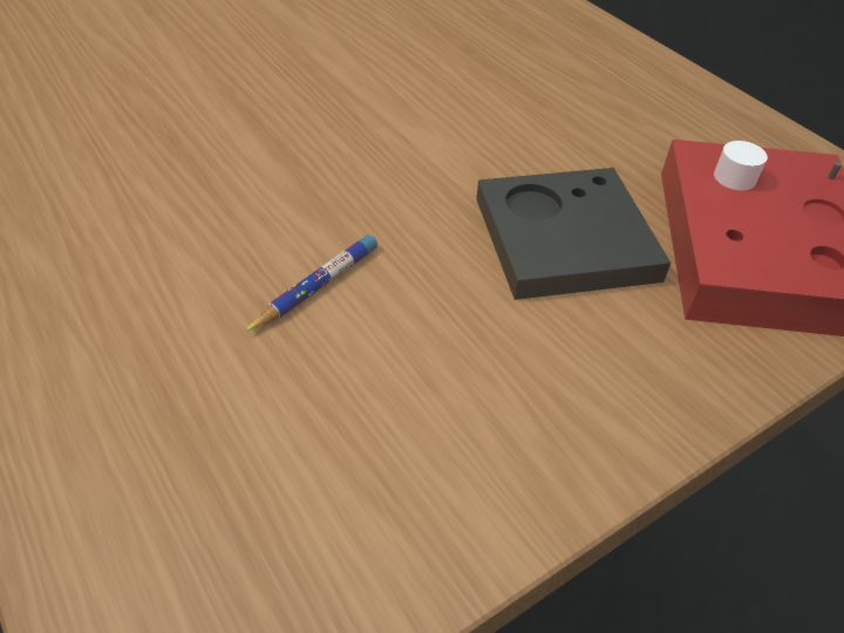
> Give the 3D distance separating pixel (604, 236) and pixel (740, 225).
3.3 inches
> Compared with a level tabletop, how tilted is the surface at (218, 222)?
0°
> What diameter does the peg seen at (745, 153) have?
1.1 inches
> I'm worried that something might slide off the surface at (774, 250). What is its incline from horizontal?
0°
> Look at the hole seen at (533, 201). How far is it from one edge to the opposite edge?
1.5 inches
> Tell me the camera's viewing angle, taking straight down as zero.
43°
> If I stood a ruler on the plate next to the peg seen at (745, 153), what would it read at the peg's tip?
0.8 inches
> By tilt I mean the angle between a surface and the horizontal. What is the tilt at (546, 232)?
0°
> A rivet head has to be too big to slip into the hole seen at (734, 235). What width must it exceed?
0.4 inches
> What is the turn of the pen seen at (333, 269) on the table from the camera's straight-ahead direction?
39°
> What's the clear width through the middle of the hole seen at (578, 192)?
0.4 inches
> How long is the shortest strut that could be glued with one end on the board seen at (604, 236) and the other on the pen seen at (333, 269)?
3.0 inches
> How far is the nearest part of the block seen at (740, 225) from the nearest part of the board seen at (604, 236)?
0.4 inches
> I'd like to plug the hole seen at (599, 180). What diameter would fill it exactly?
0.4 inches
